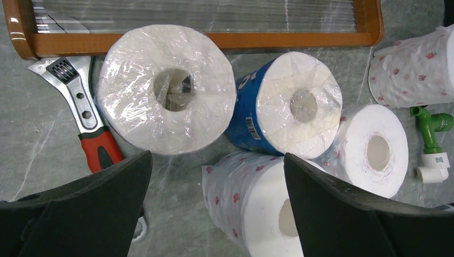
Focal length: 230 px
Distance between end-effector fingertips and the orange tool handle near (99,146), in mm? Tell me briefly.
Around 157 mm to the orange tool handle near (99,146).
